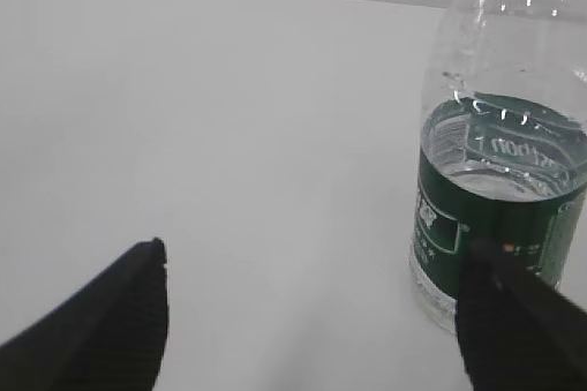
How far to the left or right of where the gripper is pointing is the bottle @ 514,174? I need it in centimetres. It comes to 6.5 cm right.
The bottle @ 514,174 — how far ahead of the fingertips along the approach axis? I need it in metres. Still 0.055 m.
